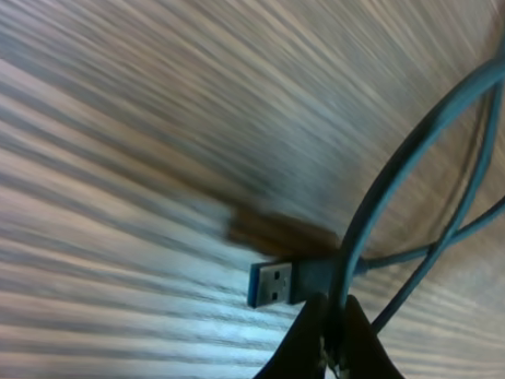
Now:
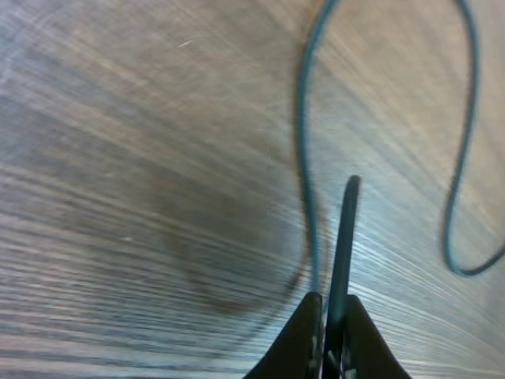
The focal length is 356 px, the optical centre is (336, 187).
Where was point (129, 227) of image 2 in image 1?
[331, 86]
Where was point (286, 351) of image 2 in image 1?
on the gripper
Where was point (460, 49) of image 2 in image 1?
out of view
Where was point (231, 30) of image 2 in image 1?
out of view
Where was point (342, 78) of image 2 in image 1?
out of view
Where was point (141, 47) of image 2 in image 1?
out of view
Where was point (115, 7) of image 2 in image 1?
out of view
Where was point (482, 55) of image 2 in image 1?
out of view
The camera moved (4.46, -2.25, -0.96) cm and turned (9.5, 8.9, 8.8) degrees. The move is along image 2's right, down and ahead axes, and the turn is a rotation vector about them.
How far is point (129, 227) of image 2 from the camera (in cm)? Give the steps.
In image 1: (331, 86)
Lens distortion: small
Without the rotation = (331, 86) rotated by (-9.5, -8.9, -8.8) degrees = (265, 152)
Parallax in x = 265 - 129 = 136 px
Pixels from centre = 265 - 336 = -71 px
Depth = (focal length * move right - pixels from centre * move ahead) / parallax = (356 * 4.46 - (-71) * (-0.96)) / 136 = (1587.76 - 68.16) / 136 = 1519.6 / 136 = 11.2 cm
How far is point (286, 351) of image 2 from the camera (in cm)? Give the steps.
In image 1: it moves with the camera, so can't triangulate
Depth by eye: about 6.2 cm
